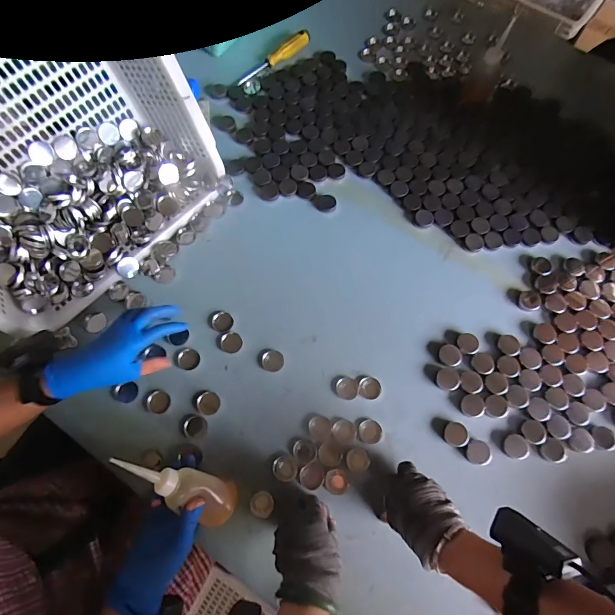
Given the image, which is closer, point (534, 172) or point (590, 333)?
point (590, 333)

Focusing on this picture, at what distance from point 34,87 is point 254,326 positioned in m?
0.461

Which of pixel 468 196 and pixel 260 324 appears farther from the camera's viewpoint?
pixel 468 196

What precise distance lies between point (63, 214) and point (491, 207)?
730 millimetres

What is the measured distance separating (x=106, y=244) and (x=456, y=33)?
872 millimetres

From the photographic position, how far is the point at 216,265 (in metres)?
0.655

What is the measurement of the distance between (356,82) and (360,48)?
0.334 feet

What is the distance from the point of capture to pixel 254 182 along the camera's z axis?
70.9cm

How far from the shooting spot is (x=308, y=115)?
2.510ft

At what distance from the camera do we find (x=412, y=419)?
58.0cm

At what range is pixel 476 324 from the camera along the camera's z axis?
64.1 cm

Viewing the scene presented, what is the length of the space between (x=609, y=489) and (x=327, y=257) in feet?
1.782

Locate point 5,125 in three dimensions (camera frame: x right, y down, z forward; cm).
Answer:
(-42.2, -25.5, 53.4)

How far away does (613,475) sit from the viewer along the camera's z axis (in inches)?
22.04

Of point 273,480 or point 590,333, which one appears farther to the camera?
point 590,333

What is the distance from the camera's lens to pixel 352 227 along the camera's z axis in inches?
26.64

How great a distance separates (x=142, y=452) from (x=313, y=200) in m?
0.500

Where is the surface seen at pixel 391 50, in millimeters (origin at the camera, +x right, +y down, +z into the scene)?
(185, -565, 841)

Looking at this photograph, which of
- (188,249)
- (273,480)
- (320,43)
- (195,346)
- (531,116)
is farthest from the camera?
(320,43)

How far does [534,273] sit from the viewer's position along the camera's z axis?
0.666 meters

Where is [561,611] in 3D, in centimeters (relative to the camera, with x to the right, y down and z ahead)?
(21.7, 26.1, 32.7)

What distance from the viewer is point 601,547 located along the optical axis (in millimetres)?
521

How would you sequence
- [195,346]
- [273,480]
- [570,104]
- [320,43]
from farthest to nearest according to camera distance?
[570,104] → [320,43] → [195,346] → [273,480]
